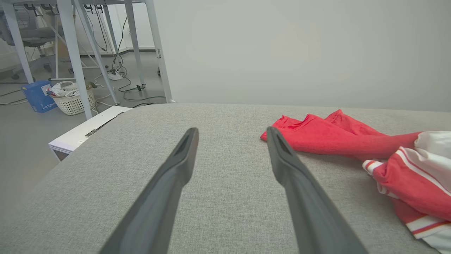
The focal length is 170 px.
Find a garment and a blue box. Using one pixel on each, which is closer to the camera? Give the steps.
Garment: at (411, 175), depth ≈ 18.5 cm
Blue box: at (41, 101), depth ≈ 116.3 cm
Comparison: 18.5 < 116.3
Answer: garment
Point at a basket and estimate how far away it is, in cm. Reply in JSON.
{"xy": [69, 103], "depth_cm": 111.8}
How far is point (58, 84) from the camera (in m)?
1.208
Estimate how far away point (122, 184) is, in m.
0.245
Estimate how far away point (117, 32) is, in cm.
251.1
